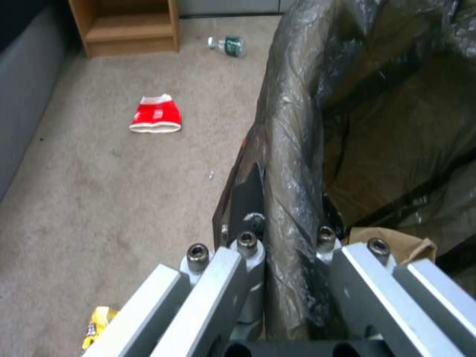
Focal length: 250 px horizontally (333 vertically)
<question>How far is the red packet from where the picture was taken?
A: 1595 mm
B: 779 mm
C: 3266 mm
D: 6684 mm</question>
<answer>B</answer>
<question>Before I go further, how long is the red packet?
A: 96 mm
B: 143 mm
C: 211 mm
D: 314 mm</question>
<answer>B</answer>
